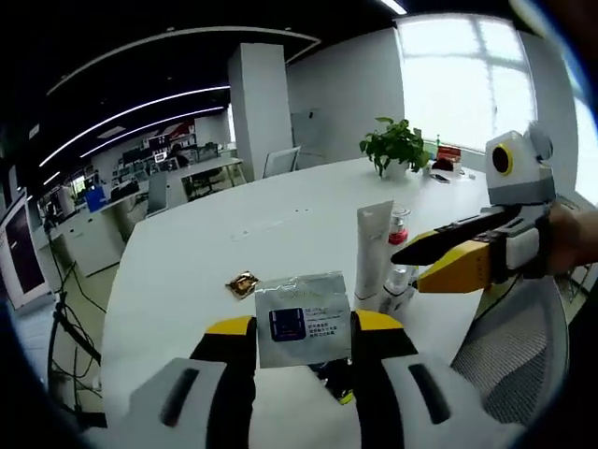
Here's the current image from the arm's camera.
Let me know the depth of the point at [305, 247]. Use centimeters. 50 centimeters
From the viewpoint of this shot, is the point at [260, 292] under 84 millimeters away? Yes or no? no
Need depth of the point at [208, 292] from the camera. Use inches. 15 inches
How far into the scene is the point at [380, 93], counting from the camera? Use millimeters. 2074 millimeters
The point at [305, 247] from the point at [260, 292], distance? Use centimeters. 37 centimeters
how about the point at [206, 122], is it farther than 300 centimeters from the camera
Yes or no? yes
